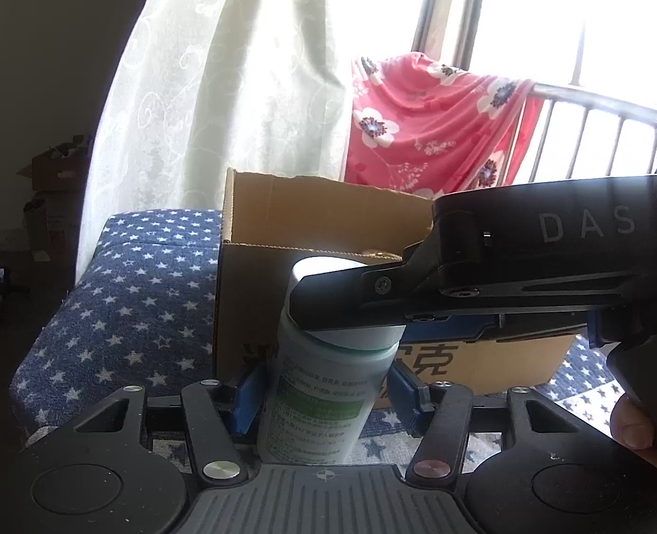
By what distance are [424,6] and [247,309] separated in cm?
226.3

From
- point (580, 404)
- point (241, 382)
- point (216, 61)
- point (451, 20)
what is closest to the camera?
point (241, 382)

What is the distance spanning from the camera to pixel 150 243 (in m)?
0.39

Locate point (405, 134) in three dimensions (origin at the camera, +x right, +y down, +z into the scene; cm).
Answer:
(32.4, -56.4, 142.2)

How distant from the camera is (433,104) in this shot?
140.8cm

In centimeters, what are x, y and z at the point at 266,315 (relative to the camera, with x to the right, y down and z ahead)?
(-3.0, 2.3, 17.0)

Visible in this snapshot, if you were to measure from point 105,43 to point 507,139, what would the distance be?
68.96 inches

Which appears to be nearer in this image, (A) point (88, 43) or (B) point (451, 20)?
(A) point (88, 43)

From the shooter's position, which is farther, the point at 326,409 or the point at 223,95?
the point at 223,95

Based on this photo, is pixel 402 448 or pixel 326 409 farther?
pixel 402 448

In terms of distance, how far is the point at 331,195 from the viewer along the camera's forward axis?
0.37m

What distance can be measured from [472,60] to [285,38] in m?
1.18

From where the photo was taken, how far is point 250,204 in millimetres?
352

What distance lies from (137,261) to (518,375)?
385 mm

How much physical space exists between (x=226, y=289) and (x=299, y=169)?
1061mm

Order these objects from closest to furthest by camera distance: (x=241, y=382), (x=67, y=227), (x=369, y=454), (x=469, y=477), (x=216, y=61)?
(x=469, y=477) → (x=241, y=382) → (x=369, y=454) → (x=216, y=61) → (x=67, y=227)

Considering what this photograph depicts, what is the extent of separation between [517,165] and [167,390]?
54.08 inches

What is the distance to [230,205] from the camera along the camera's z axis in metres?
0.20

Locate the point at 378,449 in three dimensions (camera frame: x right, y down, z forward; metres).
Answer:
(0.030, 0.108, 0.190)

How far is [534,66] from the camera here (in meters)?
1.22

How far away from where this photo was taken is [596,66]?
926mm

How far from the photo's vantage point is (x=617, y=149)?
780 mm

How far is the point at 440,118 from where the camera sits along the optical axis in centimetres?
135.4
